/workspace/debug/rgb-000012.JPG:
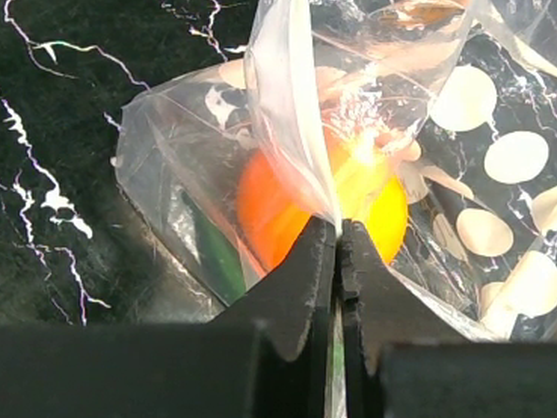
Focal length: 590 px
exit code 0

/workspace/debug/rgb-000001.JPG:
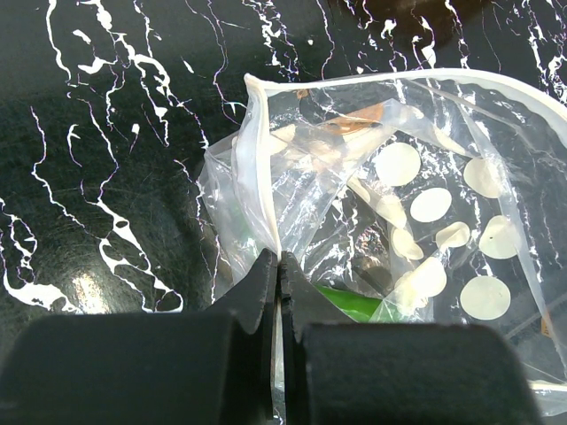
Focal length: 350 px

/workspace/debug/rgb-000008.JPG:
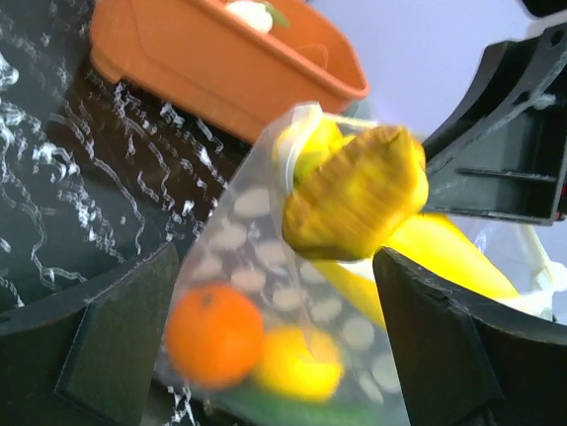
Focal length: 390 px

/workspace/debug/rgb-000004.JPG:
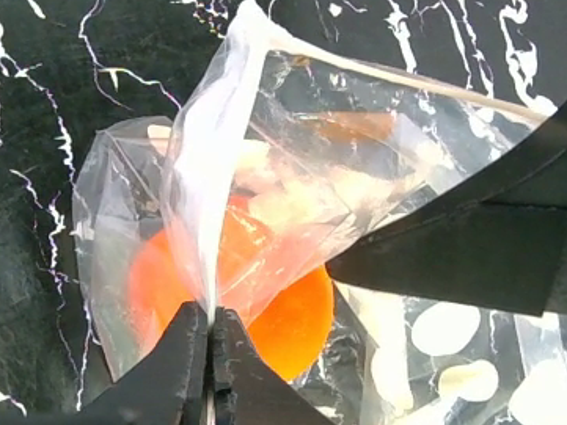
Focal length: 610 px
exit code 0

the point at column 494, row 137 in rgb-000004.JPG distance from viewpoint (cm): 34.6
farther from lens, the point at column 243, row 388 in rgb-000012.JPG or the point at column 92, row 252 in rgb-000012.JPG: point at column 92, row 252 in rgb-000012.JPG
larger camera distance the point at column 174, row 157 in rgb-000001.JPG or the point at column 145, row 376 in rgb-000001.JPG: point at column 174, row 157 in rgb-000001.JPG
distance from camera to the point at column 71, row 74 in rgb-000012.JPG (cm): 27.5
